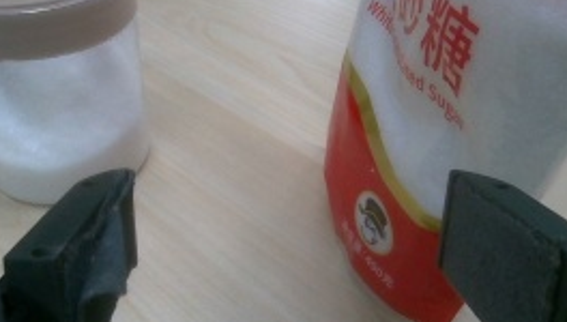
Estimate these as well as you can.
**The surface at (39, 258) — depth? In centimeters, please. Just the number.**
6.2

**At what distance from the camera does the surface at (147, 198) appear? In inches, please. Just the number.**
8.4

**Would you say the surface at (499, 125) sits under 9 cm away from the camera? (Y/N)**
N

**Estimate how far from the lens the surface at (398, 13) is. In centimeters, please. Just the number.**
14.1

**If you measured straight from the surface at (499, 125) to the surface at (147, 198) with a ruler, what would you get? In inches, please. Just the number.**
6.1

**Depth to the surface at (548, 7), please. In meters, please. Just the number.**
0.094

